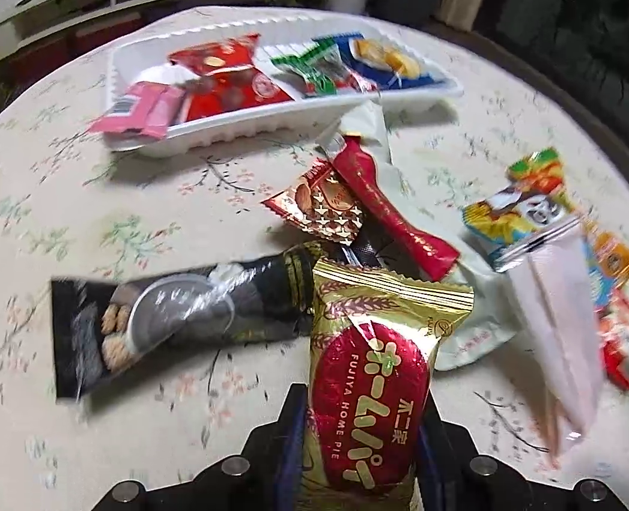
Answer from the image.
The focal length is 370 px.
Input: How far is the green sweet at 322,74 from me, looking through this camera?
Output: The green sweet at 322,74 appears at a camera distance of 301 mm.
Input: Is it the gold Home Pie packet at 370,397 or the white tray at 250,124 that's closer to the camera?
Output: Of the gold Home Pie packet at 370,397 and the white tray at 250,124, the shallower in depth is the gold Home Pie packet.
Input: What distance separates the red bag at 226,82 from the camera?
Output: The red bag at 226,82 appears at a camera distance of 242 mm.
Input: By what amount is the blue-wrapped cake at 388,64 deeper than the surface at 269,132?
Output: Depth-wise, the blue-wrapped cake at 388,64 exceeds the surface at 269,132 by 43 mm.
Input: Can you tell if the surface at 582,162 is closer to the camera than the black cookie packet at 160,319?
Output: No
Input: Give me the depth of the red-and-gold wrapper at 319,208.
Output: The camera sees the red-and-gold wrapper at 319,208 at a depth of 189 mm.
